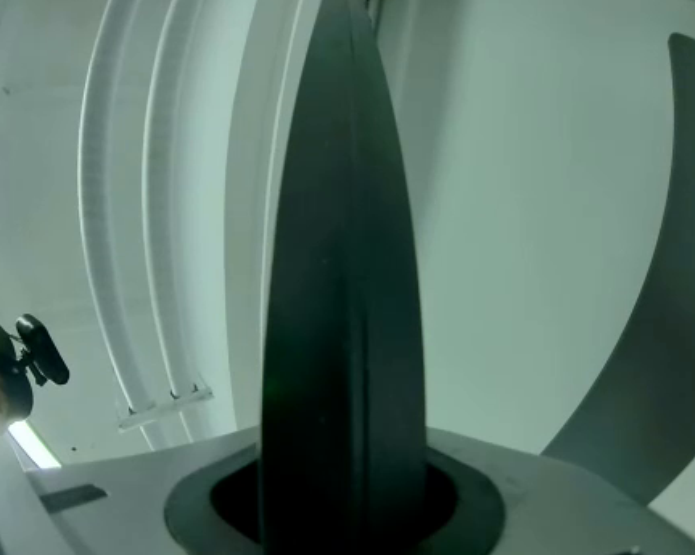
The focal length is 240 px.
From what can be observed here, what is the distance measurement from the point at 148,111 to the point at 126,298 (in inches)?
22.75

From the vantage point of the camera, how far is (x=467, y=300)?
565 mm

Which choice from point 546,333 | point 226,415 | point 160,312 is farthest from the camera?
point 226,415

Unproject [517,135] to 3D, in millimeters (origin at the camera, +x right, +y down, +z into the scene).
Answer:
(380, -319, 450)

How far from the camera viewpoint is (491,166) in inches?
19.65

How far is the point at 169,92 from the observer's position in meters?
0.52

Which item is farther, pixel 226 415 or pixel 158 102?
pixel 226 415

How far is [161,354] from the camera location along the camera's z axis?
74.3 cm

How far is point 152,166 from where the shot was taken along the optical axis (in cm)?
56.1

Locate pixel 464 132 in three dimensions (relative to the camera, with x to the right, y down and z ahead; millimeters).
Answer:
(288, -357, 529)

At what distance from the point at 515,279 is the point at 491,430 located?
0.39 metres

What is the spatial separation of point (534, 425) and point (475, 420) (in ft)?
0.50

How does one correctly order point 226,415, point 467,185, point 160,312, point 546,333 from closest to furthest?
point 546,333 < point 467,185 < point 160,312 < point 226,415

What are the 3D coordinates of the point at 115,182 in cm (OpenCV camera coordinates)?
(-66.5, -29.0, 51.3)

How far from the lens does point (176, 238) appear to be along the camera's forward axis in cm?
67.8

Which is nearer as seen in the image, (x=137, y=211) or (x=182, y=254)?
(x=137, y=211)

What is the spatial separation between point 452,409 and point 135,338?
3.402 feet

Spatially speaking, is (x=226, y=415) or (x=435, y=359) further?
(x=226, y=415)

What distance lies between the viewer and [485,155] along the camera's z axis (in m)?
0.51

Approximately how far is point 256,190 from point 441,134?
0.56 metres

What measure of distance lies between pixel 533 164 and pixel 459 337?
17.13 inches

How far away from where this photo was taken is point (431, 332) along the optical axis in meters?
0.64

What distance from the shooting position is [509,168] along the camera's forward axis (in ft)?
1.55
